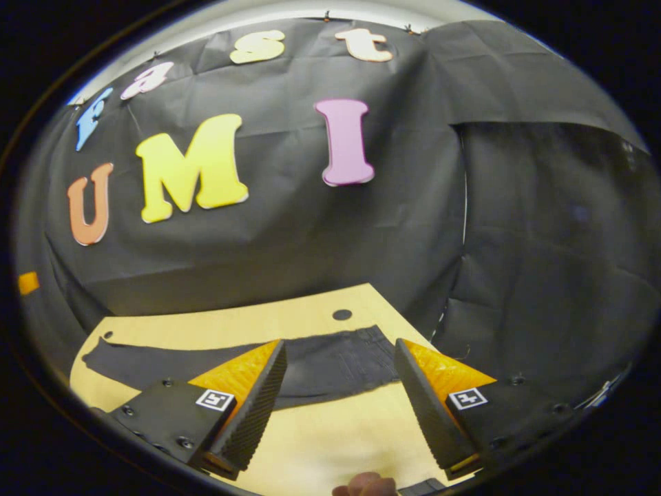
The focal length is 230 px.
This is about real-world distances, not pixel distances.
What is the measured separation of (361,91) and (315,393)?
89.4 centimetres

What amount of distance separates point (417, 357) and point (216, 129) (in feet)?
2.30

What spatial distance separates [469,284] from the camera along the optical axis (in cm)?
74.2

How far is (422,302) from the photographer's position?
0.81 metres

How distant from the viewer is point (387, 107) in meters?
0.57

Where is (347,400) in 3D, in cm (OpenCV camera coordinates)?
(2.5, 29.4, 28.9)

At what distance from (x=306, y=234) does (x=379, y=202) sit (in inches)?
9.92

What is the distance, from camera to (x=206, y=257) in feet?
1.86

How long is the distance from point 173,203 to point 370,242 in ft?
2.06

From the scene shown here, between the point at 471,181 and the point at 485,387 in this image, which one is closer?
the point at 485,387

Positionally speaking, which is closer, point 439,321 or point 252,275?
point 252,275

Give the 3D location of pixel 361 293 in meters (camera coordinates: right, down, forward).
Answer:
(0.094, 0.157, 0.648)

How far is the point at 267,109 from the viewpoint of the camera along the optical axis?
0.50 metres

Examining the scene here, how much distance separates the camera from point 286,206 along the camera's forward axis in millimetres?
584

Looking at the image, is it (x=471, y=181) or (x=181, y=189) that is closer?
(x=181, y=189)

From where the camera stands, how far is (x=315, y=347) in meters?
0.41

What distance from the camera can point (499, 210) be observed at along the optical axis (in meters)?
0.57

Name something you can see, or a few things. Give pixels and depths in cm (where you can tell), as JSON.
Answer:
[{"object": "jeans", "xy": [319, 365], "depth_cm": 34.7}, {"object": "table", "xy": [311, 448]}]
